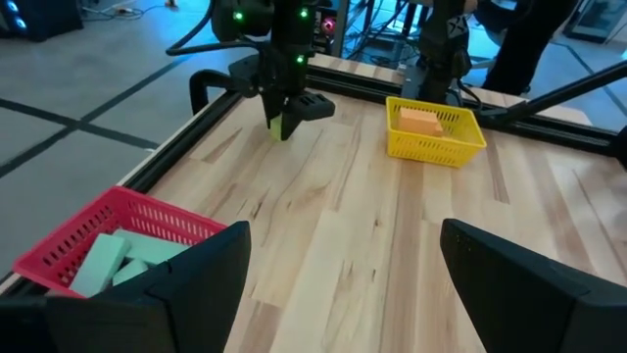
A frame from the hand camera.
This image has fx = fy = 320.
Which edge should a side-to-side scan start from, right or left, if the small orange block at 418,122 is meant to come after the green block at 110,248?

left

Which direction, left or right as seen in the image, should the green block at 110,248 be nudged to get it closer to the small orange block at 418,122?

right

To slide the yellow bin at 452,150 toward the centre of the photo, which side of it should you push on, left or right?

right

If objects were handed over in order from the top of the image to the bottom, which of the green block at 110,248 or the small orange block at 418,122 would be handed over first?

the small orange block

A rope from the camera is just long enough to reach the green block at 110,248. Would it reach the small orange block at 418,122 too?

no

